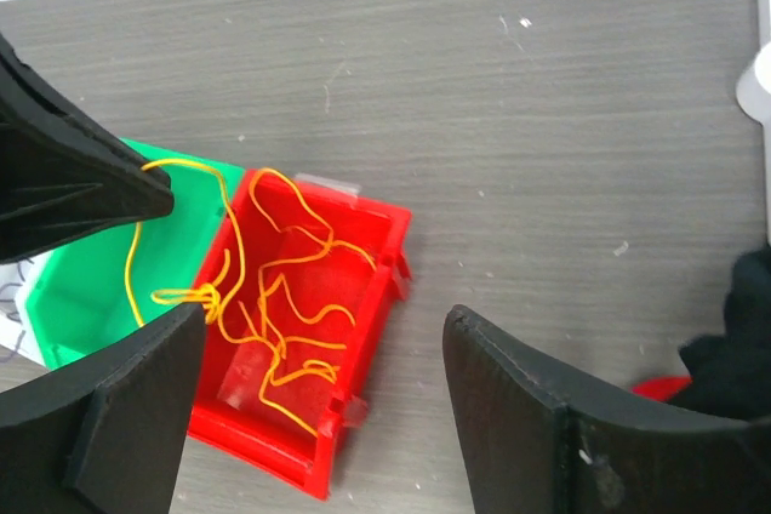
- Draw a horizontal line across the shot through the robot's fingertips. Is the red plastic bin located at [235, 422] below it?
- yes
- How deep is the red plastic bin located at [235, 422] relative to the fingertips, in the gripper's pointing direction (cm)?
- 5.2 centimetres
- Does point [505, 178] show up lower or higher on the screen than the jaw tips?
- higher
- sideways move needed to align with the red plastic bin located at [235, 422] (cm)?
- left by 5.8 centimetres
